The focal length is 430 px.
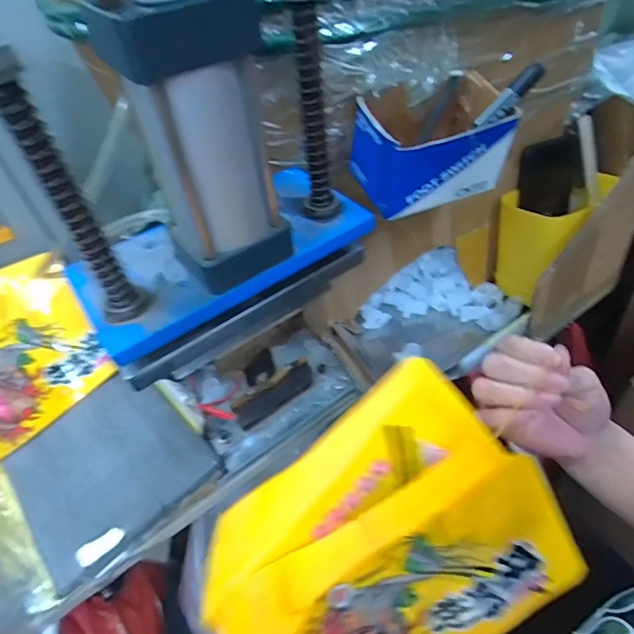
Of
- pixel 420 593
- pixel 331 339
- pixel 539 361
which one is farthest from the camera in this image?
pixel 331 339

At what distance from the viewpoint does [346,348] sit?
1.775 feet

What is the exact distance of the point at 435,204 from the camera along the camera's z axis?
15.46 inches

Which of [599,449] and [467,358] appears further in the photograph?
[467,358]

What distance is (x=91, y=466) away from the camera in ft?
1.486

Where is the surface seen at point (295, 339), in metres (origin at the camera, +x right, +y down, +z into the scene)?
(-0.030, 0.031, 0.603)

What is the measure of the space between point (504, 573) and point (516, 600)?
0.025 meters

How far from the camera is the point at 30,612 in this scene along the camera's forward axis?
37.9cm

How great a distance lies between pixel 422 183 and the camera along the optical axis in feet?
1.201

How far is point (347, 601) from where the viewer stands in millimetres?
228

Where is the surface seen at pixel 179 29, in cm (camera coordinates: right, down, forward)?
(-6.8, -14.2, 21.3)

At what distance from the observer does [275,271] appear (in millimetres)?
339

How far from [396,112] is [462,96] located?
6.2 cm

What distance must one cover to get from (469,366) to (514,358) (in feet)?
0.671

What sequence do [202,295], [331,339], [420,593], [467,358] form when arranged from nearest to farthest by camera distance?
[420,593] → [202,295] → [467,358] → [331,339]

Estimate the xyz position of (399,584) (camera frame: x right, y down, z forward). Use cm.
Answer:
(4.5, 14.6, 23.5)

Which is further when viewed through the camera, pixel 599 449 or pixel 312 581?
pixel 599 449

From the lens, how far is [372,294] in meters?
0.555

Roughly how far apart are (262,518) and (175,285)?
0.177 metres

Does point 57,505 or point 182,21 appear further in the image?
point 57,505

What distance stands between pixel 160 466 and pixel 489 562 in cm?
32.7

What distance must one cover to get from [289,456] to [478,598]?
0.374m

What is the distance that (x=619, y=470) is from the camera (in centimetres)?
33.2
